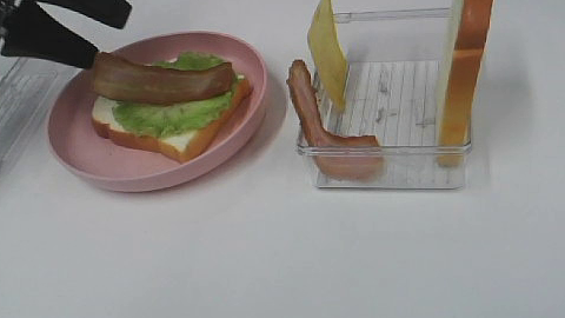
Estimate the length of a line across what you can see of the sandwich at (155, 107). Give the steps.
True span: about 13.5 cm
Endpoints: (93, 107), (238, 107)
Apparent span = 238 - 93 = 145 px
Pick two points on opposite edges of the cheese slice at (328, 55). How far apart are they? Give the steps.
True span: about 8.9 cm
Endpoints: (317, 6), (340, 110)
Apparent span = sqrt((340 - 317)^2 + (110 - 6)^2) = 107 px
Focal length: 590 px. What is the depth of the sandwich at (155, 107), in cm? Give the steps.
Distance = focal length * true span / apparent span = 590 * 13.5 / 145 = 54.9 cm
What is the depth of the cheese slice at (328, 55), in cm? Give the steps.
Distance = focal length * true span / apparent span = 590 * 8.9 / 107 = 49.1 cm
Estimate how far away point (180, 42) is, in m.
0.608
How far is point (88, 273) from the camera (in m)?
0.457
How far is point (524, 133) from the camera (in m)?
0.497
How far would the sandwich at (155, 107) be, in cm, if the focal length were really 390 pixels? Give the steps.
Distance = focal length * true span / apparent span = 390 * 13.5 / 145 = 36.3 cm
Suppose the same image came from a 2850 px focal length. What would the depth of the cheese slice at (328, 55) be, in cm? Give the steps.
Distance = focal length * true span / apparent span = 2850 * 8.9 / 107 = 237.1 cm
